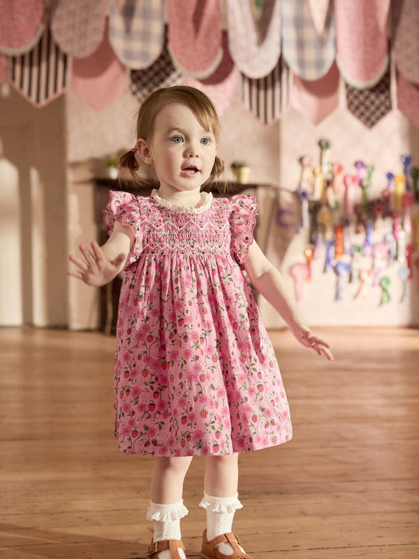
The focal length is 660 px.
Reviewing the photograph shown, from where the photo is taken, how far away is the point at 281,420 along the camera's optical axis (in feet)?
4.58

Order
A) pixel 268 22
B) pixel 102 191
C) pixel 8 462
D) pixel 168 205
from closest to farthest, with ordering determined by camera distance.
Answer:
pixel 168 205 < pixel 8 462 < pixel 268 22 < pixel 102 191

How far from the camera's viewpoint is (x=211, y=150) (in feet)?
4.49

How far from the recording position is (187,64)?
9.23 ft

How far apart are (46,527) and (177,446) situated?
0.50m

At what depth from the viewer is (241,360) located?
1366 millimetres

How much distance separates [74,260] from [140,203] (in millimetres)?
239

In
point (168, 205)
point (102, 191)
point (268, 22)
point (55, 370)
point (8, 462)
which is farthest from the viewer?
point (102, 191)

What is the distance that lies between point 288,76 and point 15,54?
47.5 inches

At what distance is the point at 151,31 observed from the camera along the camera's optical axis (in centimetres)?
275

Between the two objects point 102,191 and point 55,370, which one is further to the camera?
point 102,191

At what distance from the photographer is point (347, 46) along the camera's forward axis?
2.85 meters

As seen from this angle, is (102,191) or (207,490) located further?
(102,191)

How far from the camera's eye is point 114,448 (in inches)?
89.4

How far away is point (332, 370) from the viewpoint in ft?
13.0

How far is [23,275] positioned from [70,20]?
451 cm

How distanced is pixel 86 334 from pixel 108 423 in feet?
11.5

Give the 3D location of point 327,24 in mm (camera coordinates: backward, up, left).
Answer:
(-2816, 1083, -499)

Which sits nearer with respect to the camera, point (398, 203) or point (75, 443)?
point (75, 443)

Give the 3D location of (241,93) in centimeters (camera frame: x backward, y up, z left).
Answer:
(-308, 86, -15)

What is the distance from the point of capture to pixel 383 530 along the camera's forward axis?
1.56m

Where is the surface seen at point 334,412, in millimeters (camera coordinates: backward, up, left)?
(-2828, -567, -531)

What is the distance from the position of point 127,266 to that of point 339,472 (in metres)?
1.04
